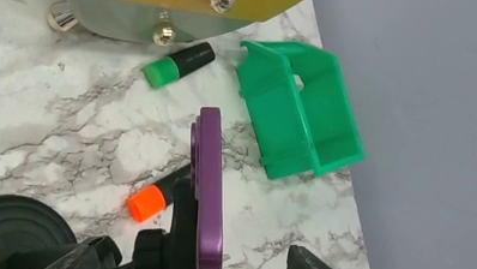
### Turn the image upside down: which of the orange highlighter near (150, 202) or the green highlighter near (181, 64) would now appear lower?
the green highlighter

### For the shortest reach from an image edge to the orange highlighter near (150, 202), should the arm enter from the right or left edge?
left

